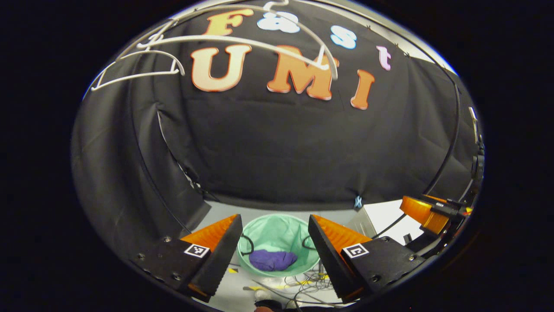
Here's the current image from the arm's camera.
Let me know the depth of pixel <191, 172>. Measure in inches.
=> 33.2 inches
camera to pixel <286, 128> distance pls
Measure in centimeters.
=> 72.1 centimeters
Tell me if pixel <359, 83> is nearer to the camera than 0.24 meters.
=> no
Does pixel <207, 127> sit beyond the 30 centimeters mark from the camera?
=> yes
